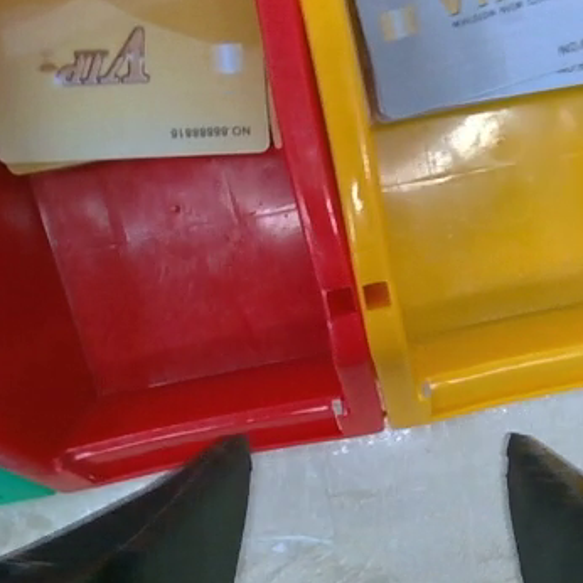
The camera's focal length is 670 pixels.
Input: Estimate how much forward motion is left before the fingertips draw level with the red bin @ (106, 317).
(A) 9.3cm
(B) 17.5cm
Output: A
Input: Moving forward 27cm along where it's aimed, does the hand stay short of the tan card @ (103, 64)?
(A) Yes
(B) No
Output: B
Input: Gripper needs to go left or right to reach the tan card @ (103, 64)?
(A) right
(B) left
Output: B
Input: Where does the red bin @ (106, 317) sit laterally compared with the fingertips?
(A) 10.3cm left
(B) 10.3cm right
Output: A
